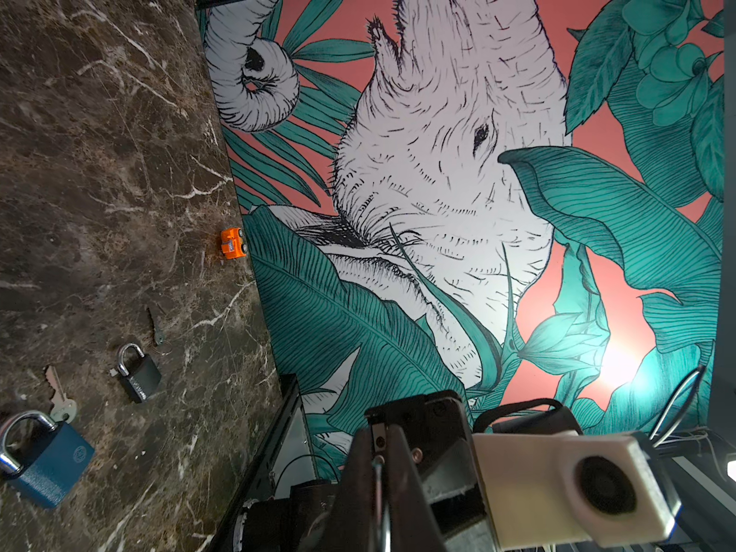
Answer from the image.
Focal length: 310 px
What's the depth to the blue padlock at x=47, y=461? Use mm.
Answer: Approximately 213 millimetres.
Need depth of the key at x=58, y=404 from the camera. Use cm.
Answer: Approximately 23.6 centimetres.
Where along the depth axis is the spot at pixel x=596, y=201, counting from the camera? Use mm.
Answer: Approximately 609 millimetres.
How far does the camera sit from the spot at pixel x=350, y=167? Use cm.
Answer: Approximately 62.5 centimetres.
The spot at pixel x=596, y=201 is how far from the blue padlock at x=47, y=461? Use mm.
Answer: Approximately 823 millimetres.
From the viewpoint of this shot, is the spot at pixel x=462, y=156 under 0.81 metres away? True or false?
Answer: True.
